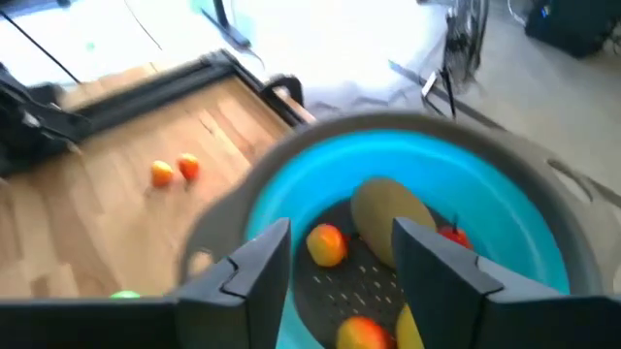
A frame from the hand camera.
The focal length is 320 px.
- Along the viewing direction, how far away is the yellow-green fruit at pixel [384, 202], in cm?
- Approximately 21.9 cm.
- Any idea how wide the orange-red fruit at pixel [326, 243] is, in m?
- My estimate is 0.030 m.
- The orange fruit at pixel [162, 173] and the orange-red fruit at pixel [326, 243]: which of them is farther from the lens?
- The more distant is the orange fruit.
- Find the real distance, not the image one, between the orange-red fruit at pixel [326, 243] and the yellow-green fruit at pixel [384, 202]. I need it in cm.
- Looks like 5.1 cm.
